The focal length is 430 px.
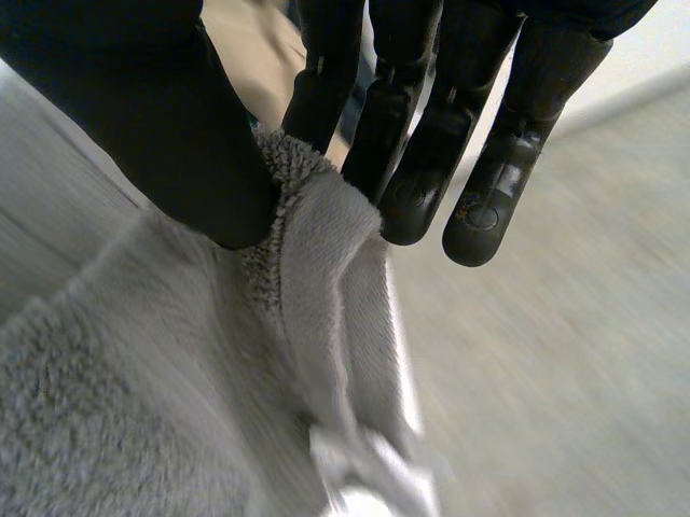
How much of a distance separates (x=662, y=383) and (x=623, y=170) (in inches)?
14.57

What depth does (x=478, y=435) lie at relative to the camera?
0.601 meters

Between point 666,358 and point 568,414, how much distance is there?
0.143 metres

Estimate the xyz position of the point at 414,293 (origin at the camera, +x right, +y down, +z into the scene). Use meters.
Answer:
(0.135, 0.071, 0.786)

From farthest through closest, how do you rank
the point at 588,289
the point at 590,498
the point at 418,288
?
the point at 418,288
the point at 588,289
the point at 590,498

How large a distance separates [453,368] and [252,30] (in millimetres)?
546

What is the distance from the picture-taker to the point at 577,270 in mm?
664

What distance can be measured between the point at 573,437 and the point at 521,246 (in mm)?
317

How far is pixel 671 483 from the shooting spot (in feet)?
1.570

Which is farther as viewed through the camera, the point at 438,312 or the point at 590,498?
the point at 438,312

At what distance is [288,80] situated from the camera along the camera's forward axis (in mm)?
432

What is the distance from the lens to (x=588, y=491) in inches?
20.02

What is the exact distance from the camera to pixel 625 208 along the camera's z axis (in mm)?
683

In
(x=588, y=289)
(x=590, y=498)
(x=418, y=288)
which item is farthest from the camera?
(x=418, y=288)

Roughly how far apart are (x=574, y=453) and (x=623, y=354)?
0.494ft

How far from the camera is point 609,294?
2.040 feet

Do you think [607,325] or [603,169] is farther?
[603,169]

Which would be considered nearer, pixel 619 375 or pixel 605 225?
pixel 619 375

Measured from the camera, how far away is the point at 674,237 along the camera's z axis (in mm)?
623

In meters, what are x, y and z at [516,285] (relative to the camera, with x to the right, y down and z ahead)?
(0.290, 0.051, 0.699)

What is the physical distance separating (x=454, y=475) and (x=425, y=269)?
35.5 centimetres

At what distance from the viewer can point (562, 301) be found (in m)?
0.650

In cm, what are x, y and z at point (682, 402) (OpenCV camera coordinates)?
(41.7, 18.0, 51.3)
